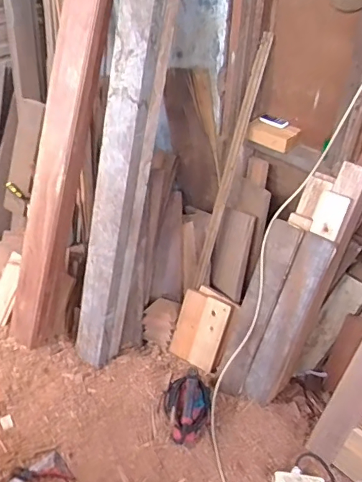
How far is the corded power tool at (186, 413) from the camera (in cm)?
154.5
